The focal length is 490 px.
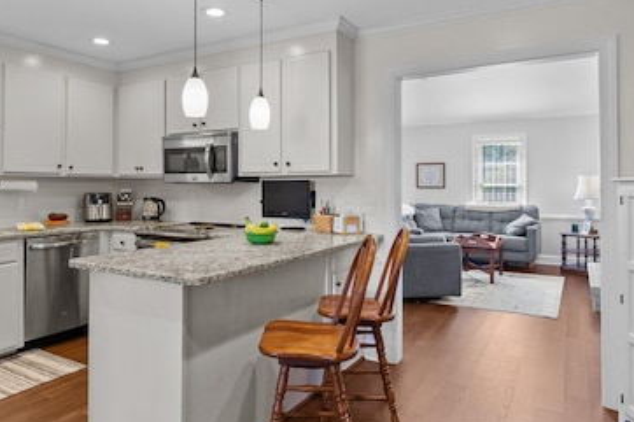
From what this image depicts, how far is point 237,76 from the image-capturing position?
394cm

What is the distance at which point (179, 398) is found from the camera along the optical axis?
200 centimetres

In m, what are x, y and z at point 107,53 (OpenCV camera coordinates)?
(-1.91, -1.44, 4.35)

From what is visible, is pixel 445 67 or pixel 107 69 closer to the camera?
pixel 445 67

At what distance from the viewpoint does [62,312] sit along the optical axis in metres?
3.97

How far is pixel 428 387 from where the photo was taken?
3157 millimetres

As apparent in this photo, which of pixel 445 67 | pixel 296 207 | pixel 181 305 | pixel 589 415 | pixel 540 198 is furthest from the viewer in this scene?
pixel 540 198

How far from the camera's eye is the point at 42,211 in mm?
4408

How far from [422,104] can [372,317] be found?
5145 mm

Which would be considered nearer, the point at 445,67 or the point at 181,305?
the point at 181,305

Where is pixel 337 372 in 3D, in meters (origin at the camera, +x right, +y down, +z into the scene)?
(0.08, 0.68, 2.13)

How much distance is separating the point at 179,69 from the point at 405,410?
3.35 metres

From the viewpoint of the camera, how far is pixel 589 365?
354 centimetres

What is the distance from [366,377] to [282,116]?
1.98 metres

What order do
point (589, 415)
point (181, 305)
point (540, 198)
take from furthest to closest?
point (540, 198)
point (589, 415)
point (181, 305)

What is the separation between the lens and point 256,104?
9.83 feet

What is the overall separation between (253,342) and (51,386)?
62.0 inches

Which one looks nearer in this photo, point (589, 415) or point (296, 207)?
point (589, 415)

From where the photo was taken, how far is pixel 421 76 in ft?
11.7

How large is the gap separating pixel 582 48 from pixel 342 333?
2.27m

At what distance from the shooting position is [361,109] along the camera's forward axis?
3.70 m

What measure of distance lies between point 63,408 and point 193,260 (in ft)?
4.44

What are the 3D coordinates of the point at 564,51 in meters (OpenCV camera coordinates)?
(1.53, -0.99, 3.02)
